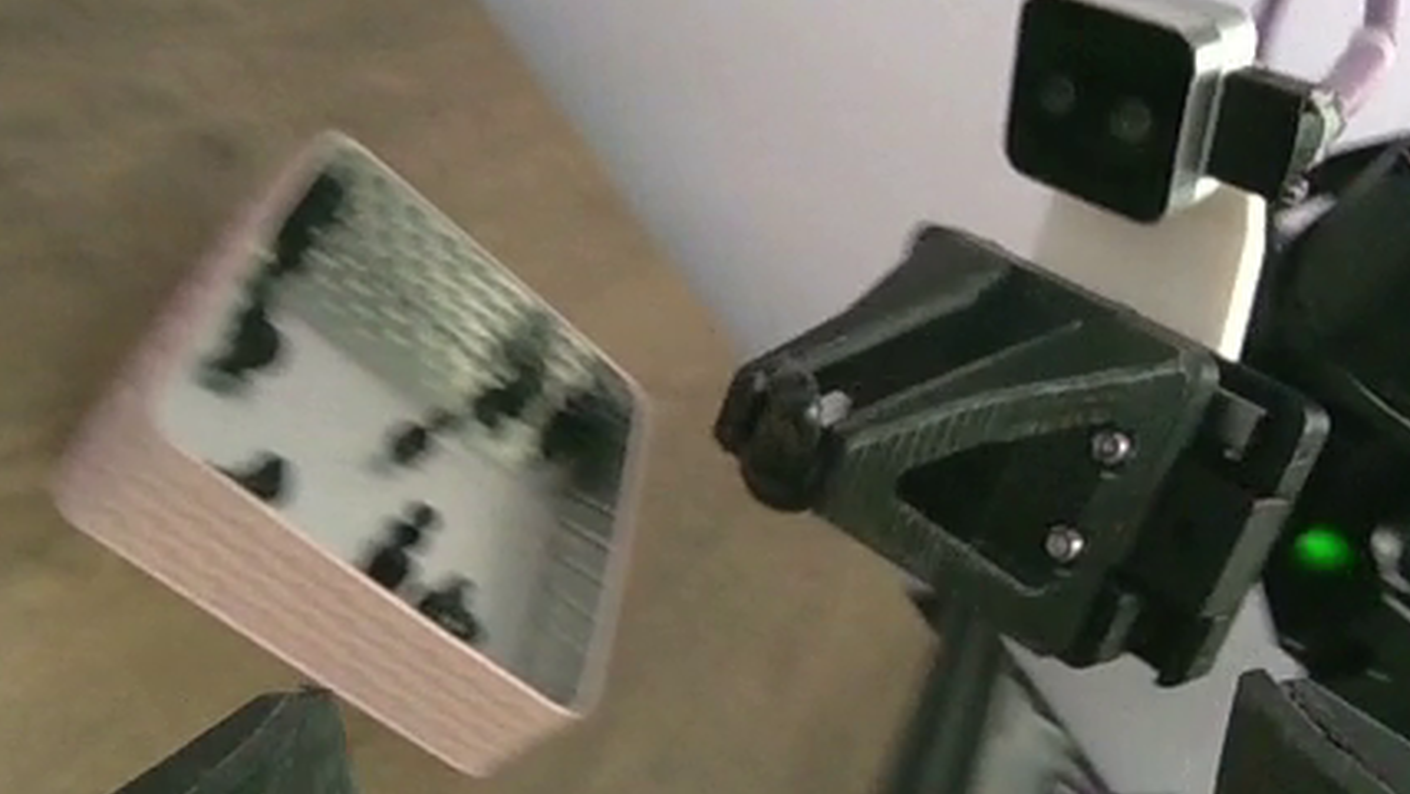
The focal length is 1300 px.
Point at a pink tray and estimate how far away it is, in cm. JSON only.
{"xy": [271, 594], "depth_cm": 38.5}
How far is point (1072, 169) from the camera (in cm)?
26.4
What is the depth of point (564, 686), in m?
0.435
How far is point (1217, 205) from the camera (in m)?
0.258
